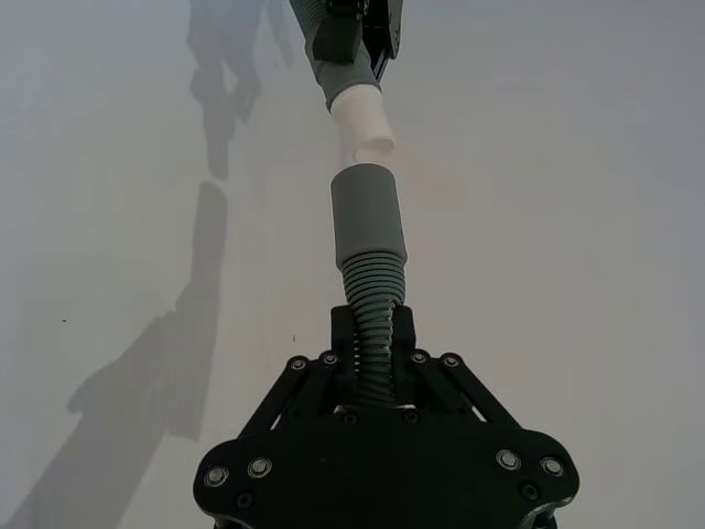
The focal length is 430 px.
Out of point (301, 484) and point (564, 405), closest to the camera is point (301, 484).
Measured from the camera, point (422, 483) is 9.6 cm away.
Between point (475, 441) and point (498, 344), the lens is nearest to point (475, 441).
